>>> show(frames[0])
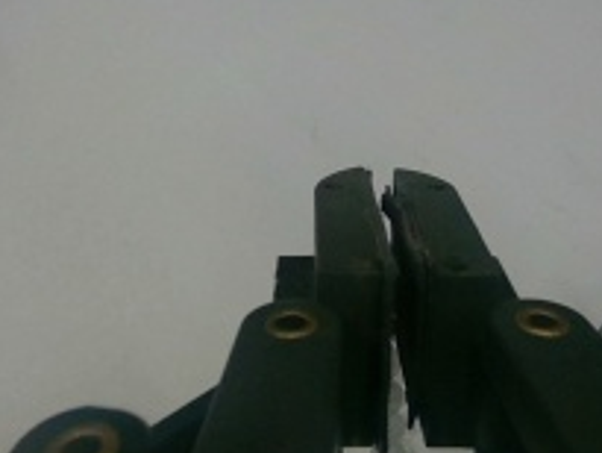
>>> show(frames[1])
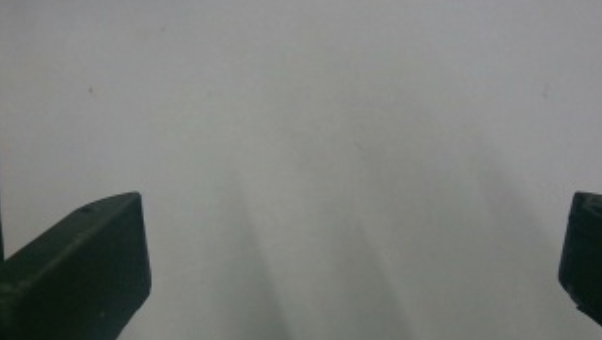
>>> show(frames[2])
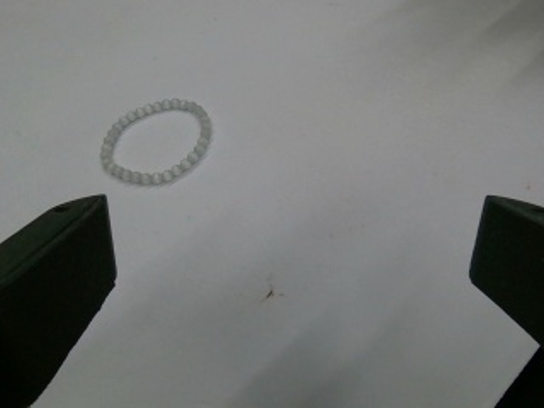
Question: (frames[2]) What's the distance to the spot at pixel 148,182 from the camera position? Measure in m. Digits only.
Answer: 0.192

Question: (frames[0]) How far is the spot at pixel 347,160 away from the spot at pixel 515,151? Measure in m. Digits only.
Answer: 0.070

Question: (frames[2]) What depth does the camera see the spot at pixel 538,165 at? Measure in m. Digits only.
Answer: 0.184

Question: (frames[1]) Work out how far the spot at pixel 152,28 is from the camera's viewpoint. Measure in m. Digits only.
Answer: 0.194

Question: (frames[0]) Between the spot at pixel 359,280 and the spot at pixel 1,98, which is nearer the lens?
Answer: spot at pixel 359,280

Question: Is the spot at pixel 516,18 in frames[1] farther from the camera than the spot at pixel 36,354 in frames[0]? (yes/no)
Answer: no

